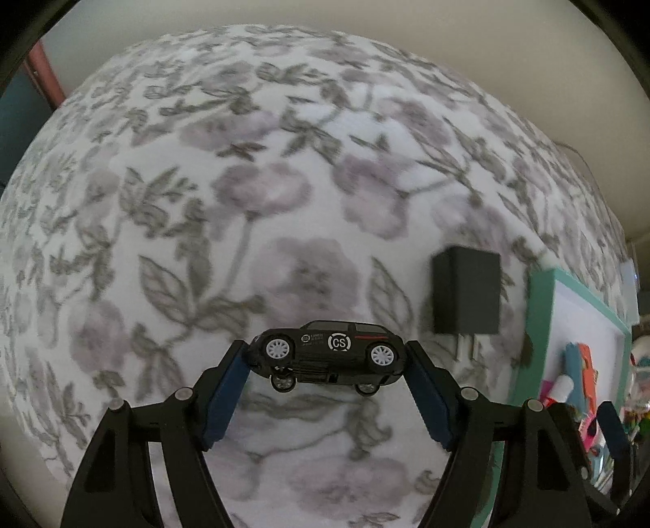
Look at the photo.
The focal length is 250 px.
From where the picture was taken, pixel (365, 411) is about 5.1in away.
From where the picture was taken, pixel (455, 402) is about 2.7in away.
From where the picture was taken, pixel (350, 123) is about 6.8in away.
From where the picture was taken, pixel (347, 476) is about 4.6in away.
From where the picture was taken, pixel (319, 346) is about 4.0in away.
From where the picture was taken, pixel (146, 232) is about 5.6in away.
